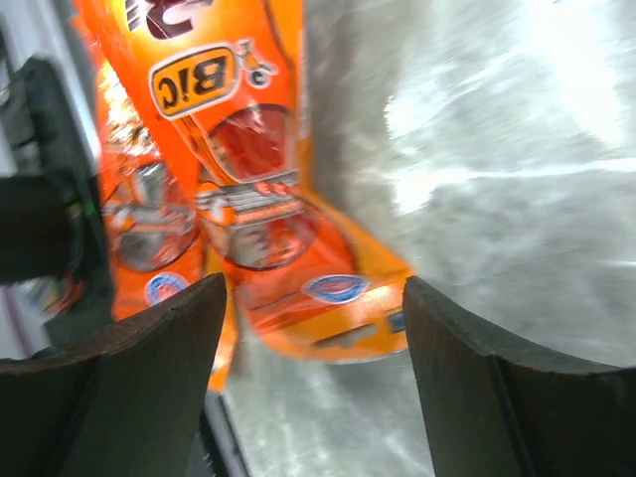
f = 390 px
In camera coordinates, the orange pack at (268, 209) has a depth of 13.3 cm.
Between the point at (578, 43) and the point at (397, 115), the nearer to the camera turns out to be the point at (578, 43).
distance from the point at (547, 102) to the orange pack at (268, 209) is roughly 9.7 cm
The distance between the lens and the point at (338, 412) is 18.0 cm.
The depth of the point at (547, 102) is 12.4 cm.
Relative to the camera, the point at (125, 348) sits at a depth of 8.0 cm.
